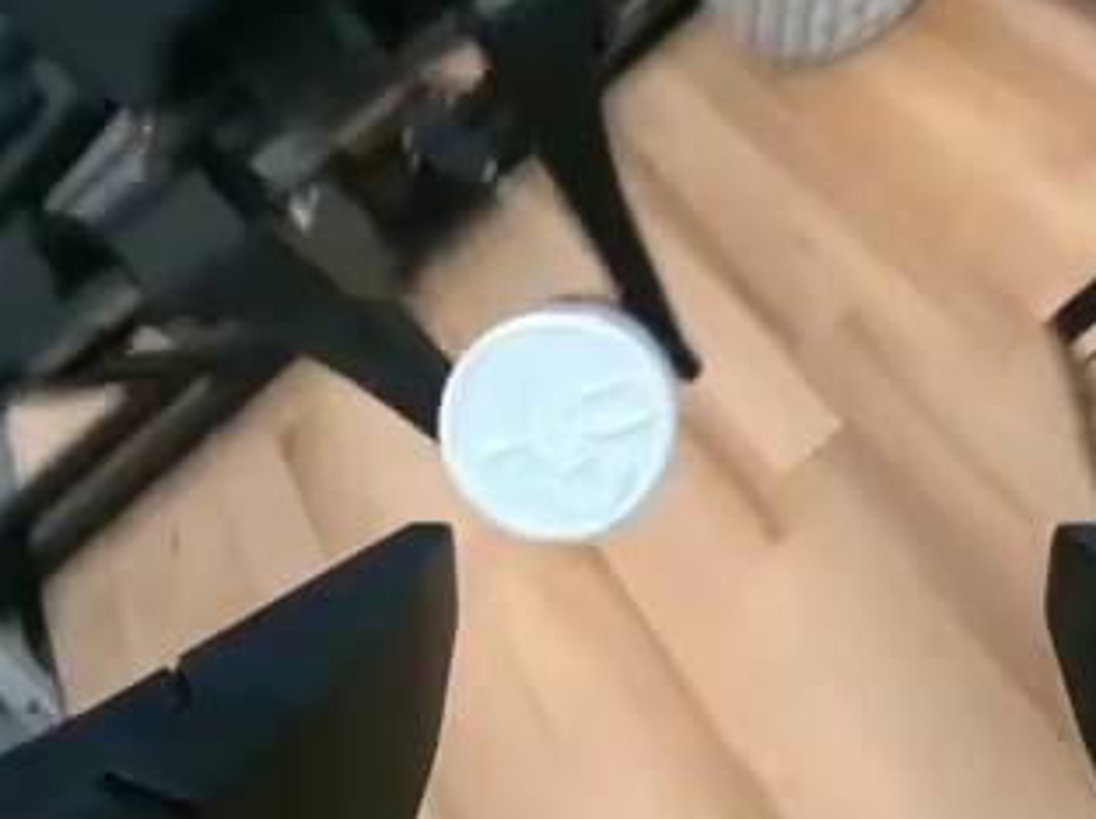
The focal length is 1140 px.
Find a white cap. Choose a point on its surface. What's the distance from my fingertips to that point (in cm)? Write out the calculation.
Where the fingertips would meet: pixel (766, 566), depth ≈ 10.9 cm
White cap: pixel (562, 411), depth ≈ 18.2 cm
Ahead = object depth − fingertip depth = 18.2 − 10.9 = 7.3 cm
Right of the fingertips ≈ -2.6 cm
Down from the fingertips ≈ -1.2 cm
Distance = √(ahead² + right² + down²) = √(7.3² + (-2.6)² + (-1.2)²) = 7.8 cm
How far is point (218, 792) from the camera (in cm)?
6.1
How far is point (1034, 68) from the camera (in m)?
0.601
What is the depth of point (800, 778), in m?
0.480
